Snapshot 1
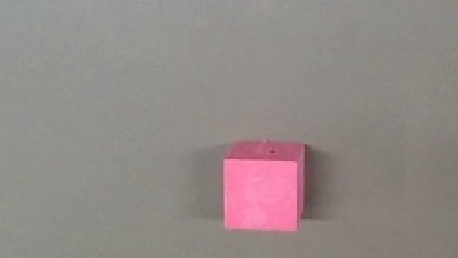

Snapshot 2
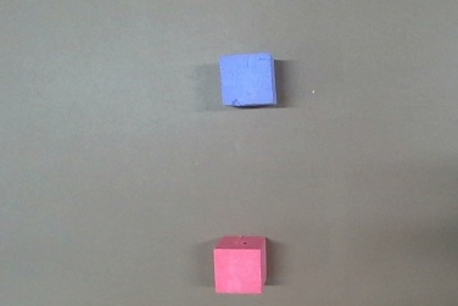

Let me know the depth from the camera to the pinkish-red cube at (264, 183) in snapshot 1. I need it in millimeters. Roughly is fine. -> 609mm.
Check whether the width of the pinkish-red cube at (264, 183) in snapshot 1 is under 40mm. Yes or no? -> No.
